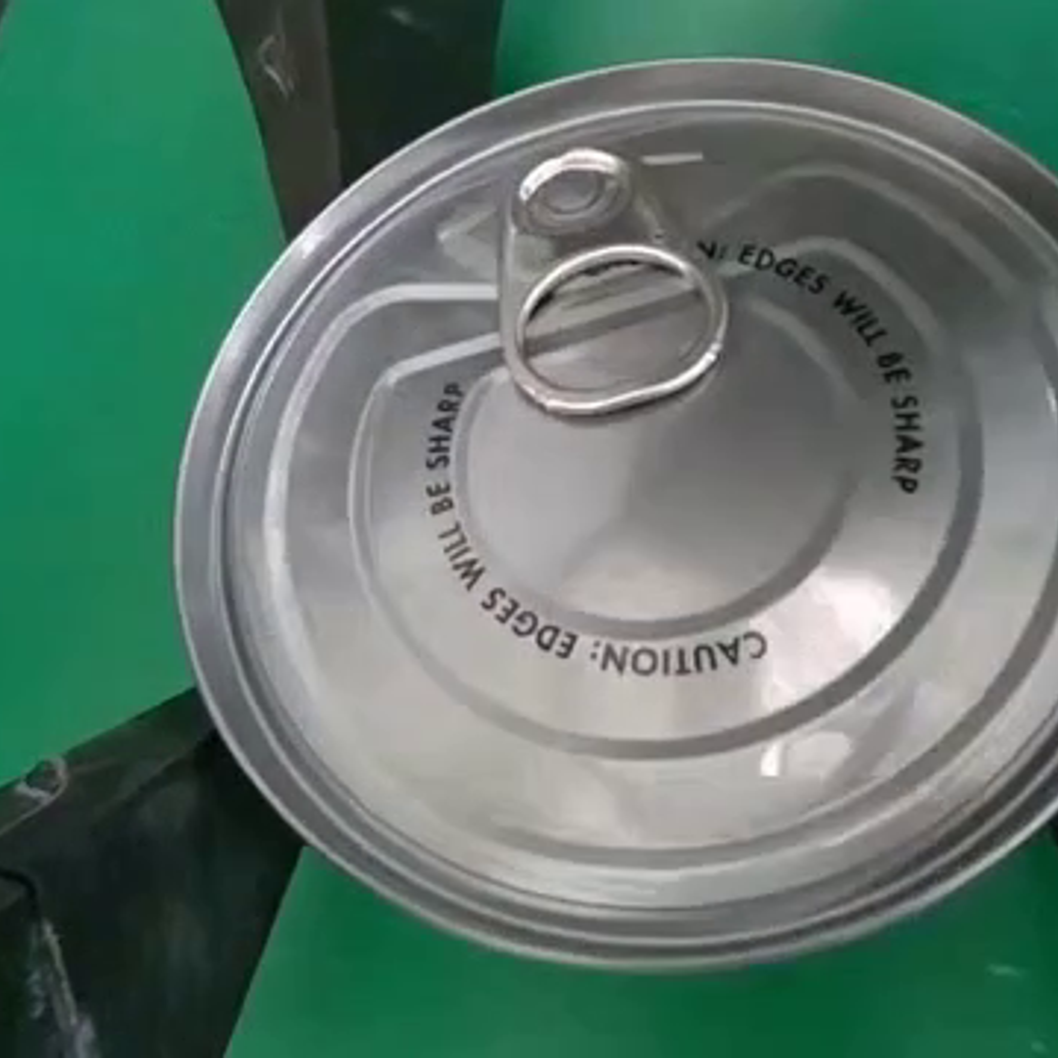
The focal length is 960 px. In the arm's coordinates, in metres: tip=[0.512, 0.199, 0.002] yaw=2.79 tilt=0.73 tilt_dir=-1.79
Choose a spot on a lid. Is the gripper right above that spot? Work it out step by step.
Lid: pixel (683, 559)
Where the gripper would land: (696, 691)
Offset right in the image ≈ 0.000 m
Offset up in the image ≈ 0.004 m
Image right, in the arm's axes = (cos(yaw), sin(yaw)) = (cos(2.79), sin(2.79)) = (-0.939, 0.344)
Image up, in the arm's axes = (-sin(yaw), cos(yaw)) = (-0.344, -0.939)
Move = offset right × image right + offset up × image up = 0.000 × (-0.939, 0.344) + 0.004 × (-0.344, -0.939) = (-0.001, -0.004) m
Target = tip + move = (0.512, 0.199) + (-0.001, -0.004) = (0.511, 0.195) m
Length of the move = √((-0.001)² + (-0.004)²) = 0.004 m
Lined up (within 0.02 m)? 0.004 < 0.02, so yes
